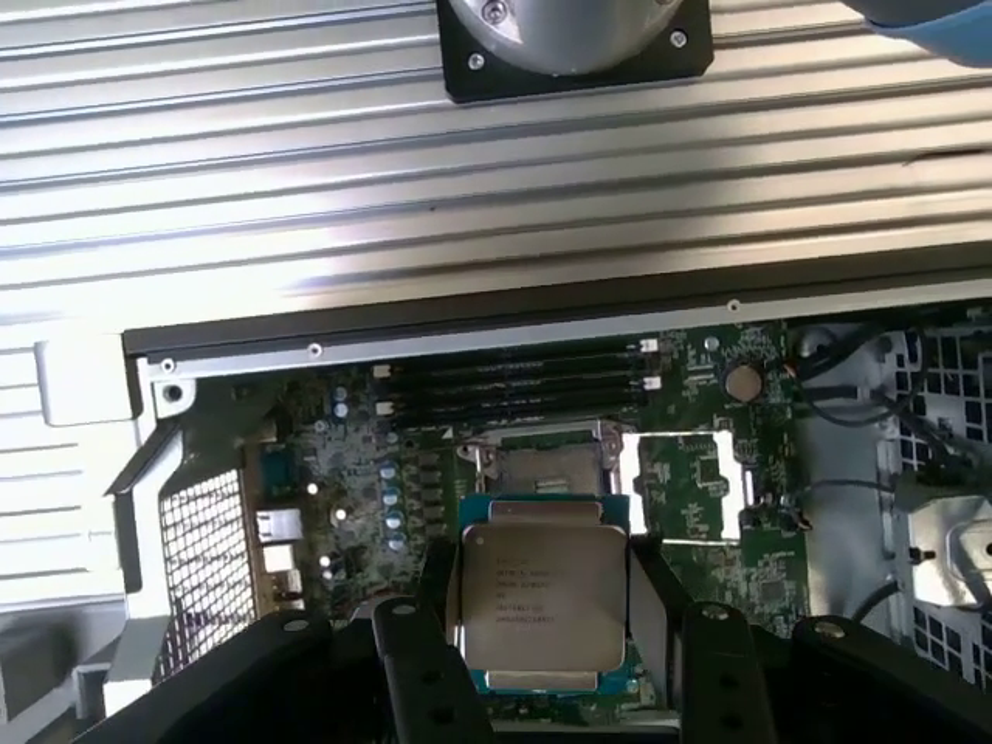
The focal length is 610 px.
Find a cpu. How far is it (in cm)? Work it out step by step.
Position in the image: (541, 595)
Edges: (543, 691), (545, 500)
Size in the image = √((545 − 543)² + (691 − 500)²) = 191 px
Actual size ≈ 4.9 cm
Depth = focal length × actual size / size in the image = 610 × 4.9 / 191 = 15.6 cm
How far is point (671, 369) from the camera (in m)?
0.351
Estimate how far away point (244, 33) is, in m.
0.368
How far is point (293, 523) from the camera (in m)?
0.328
